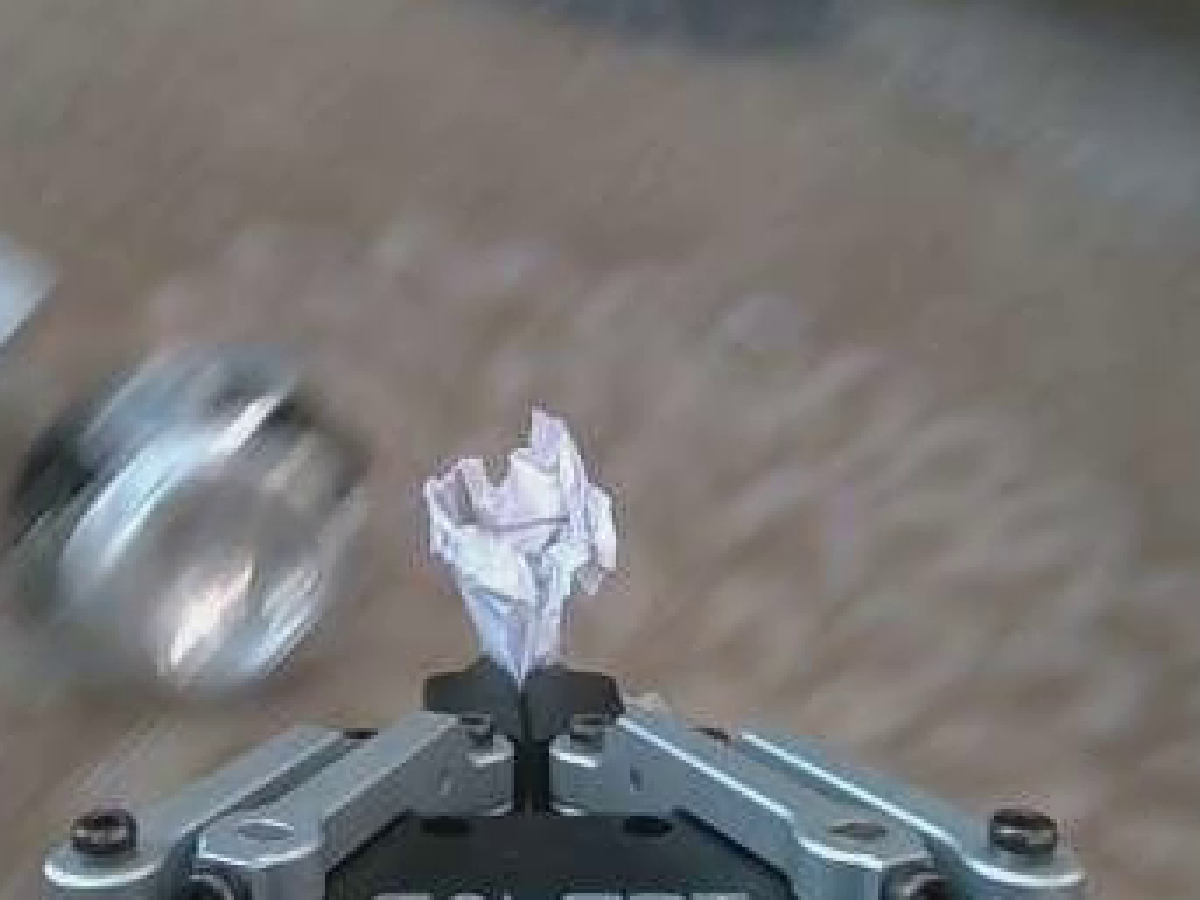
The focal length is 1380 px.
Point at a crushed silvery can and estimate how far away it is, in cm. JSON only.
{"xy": [187, 513], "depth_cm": 30.3}
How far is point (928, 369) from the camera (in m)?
0.526
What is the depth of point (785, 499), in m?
0.439
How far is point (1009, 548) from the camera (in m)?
0.450
